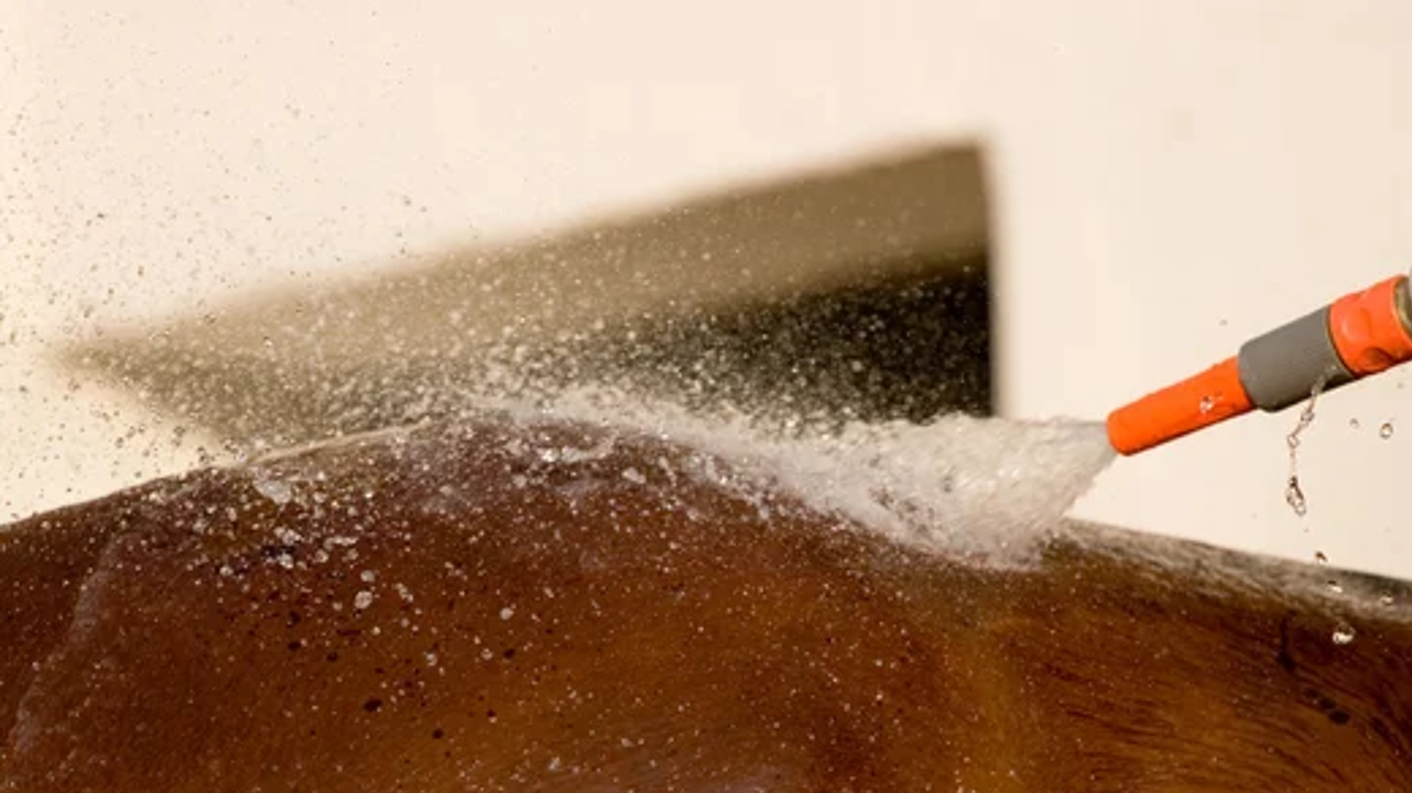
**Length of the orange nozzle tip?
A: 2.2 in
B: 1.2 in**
A

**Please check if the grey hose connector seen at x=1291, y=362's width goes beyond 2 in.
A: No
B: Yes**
A

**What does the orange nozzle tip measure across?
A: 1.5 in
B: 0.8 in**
B

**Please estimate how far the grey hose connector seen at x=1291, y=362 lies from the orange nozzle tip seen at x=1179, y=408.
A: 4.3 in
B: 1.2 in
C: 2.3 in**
C

